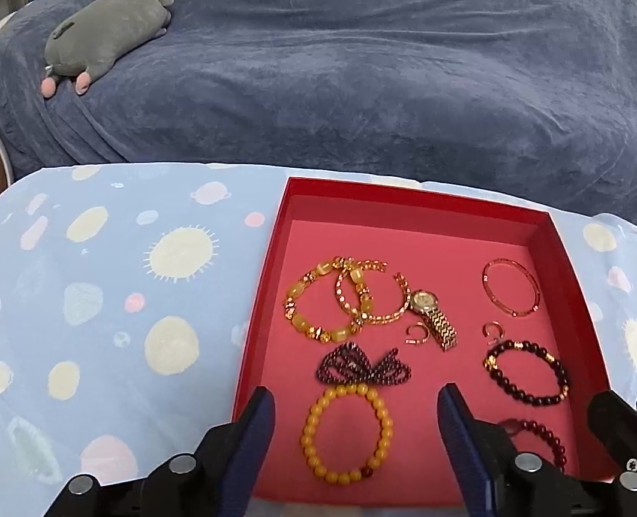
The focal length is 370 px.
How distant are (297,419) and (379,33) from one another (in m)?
0.98

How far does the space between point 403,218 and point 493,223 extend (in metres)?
0.09

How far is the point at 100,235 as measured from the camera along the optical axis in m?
0.33

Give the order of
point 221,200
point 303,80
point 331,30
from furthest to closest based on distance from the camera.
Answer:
point 331,30 → point 303,80 → point 221,200

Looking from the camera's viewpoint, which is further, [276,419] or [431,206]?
[431,206]

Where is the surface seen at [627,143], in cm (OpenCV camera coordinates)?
(76.6, -32.3, 66.2)

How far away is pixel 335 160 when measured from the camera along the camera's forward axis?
0.80 m

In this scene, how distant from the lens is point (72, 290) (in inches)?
11.28

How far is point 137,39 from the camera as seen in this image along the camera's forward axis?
838mm

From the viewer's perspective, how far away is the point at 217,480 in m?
0.07

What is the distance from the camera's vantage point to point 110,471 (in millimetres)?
189

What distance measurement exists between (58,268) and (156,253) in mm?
114

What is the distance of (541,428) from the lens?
0.670 feet

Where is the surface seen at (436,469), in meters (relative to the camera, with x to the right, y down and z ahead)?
(0.073, 0.133, 0.197)

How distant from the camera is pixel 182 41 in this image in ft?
2.89

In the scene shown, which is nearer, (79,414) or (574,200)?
(79,414)

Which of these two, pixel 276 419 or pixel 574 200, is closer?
pixel 276 419

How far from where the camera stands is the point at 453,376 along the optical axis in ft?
0.79

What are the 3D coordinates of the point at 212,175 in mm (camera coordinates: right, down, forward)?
(-118, -93, 392)

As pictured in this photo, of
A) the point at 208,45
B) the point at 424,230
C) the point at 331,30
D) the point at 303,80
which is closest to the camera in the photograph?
the point at 424,230

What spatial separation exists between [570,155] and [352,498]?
0.85 meters

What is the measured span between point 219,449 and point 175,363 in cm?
18.4

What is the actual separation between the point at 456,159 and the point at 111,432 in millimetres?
780
